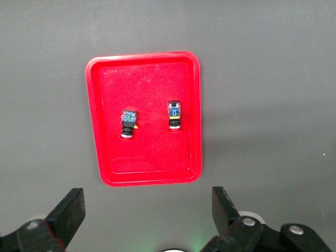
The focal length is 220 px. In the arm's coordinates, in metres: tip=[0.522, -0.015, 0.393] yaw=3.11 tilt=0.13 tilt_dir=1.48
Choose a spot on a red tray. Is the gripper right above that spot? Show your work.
Red tray: at (149, 77)
Going straight down, the gripper lands at: (159, 109)
Error right in the picture ~ -0.022 m
Error up in the picture ~ 0.080 m
Picture right, in the arm's axes = (cos(yaw), sin(yaw)) = (cos(3.11), sin(3.11)) = (-1.000, 0.032)
Picture up, in the arm's axes = (-sin(yaw), cos(yaw)) = (-0.032, -1.000)
Move = error right * picture right + error up * picture up = -0.022 * (-1.000, 0.032) + 0.080 * (-0.032, -1.000) = (0.019, -0.081) m
New position = tip + move = (0.522, -0.015) + (0.019, -0.081) = (0.541, -0.096) m
Distance to move = sqrt(0.019**2 + (-0.081)**2) = 0.083 m
Lined up (within 0.02 m)? 0.083 >= 0.02, so no
